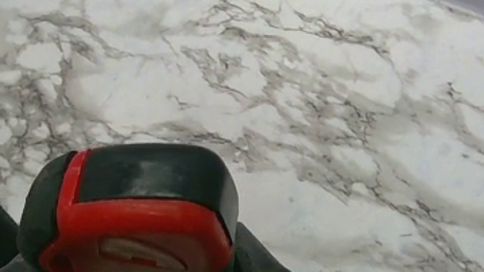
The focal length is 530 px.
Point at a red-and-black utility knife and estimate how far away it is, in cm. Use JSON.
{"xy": [131, 224], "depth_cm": 7.6}
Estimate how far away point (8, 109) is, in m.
0.561
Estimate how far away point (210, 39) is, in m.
0.548
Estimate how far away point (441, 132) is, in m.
0.462
